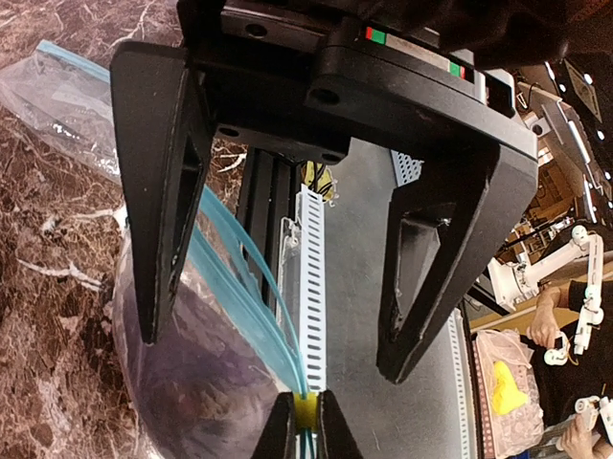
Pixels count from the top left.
> Along the viewing direction, how far away is point x=58, y=294?
roughly 19.4cm
> Is point x=75, y=289 in front of point x=484, y=414, as seen from the camera?
yep
> Tell me the distance from the camera to point x=158, y=309.
roughly 8.0cm
> Are the camera and point x=437, y=269 more than 22cm apart?
nope
